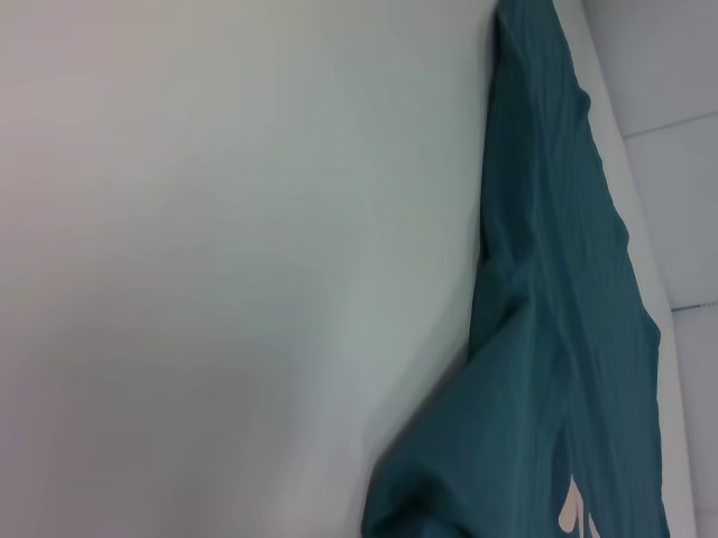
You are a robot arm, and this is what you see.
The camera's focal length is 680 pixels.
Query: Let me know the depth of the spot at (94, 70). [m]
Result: 0.138 m
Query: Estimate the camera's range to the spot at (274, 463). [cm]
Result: 16.5 cm
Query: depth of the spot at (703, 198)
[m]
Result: 1.083 m
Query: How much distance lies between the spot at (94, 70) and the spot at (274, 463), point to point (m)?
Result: 0.096 m
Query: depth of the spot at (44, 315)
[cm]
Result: 11.8 cm
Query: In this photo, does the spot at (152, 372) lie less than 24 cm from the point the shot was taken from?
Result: yes
